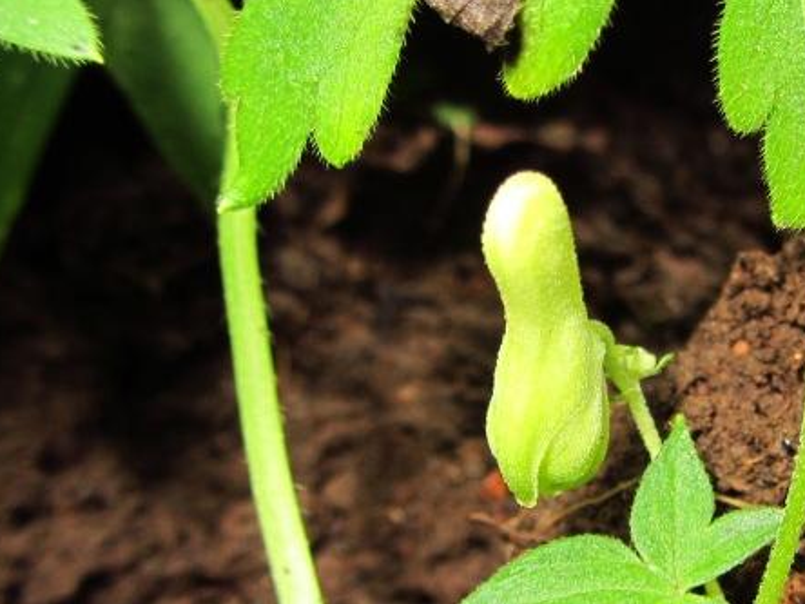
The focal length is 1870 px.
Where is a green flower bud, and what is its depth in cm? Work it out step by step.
Position in the image: (541, 345)
Edge pixels: (526, 171), (555, 494)
Size in pixels = sqrt((555 - 526)^2 + (494 - 171)^2) = 324 px
Actual size ≈ 1.9 cm
Distance = focal length * actual size / size in pixels = 1870 * 1.9 / 324 = 11.0 cm
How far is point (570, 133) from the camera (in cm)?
16.2
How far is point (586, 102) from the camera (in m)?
0.17
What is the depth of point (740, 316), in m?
0.12
